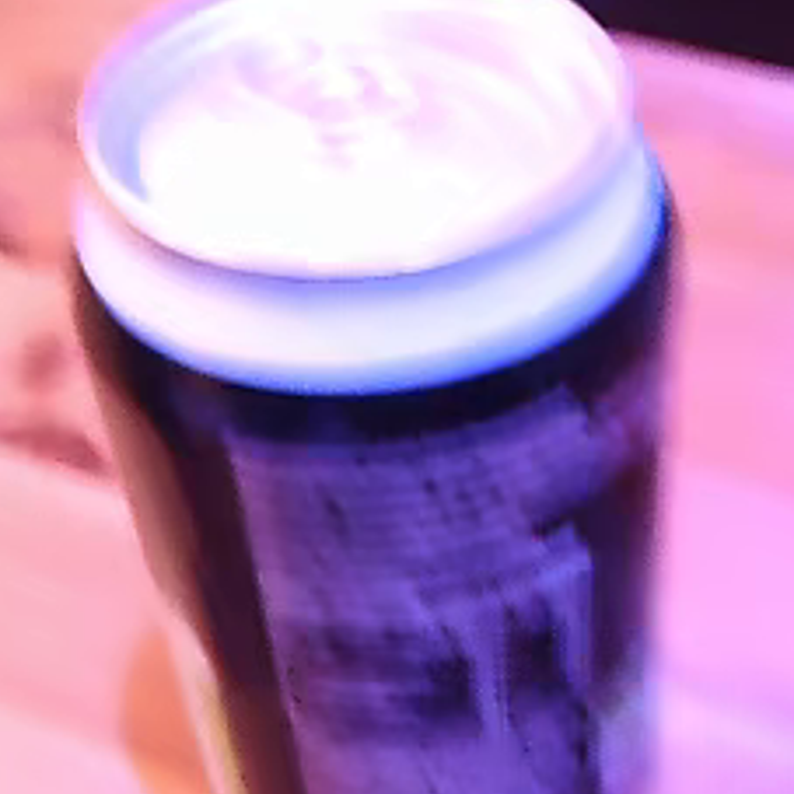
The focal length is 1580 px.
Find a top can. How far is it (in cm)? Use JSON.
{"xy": [355, 113], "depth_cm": 15.5}
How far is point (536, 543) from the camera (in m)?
0.161
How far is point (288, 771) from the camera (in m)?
0.189
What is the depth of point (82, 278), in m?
0.160
